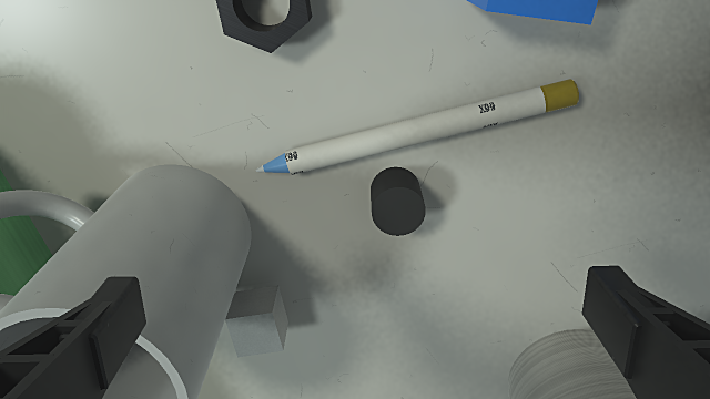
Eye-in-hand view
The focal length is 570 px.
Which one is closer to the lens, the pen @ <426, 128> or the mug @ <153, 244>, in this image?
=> mug
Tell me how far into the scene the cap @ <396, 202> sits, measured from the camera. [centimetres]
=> 23.2
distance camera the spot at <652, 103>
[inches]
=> 9.4
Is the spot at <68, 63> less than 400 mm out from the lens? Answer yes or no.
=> yes
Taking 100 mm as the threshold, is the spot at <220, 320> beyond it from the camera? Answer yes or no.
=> yes
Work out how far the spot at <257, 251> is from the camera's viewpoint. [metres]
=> 0.268
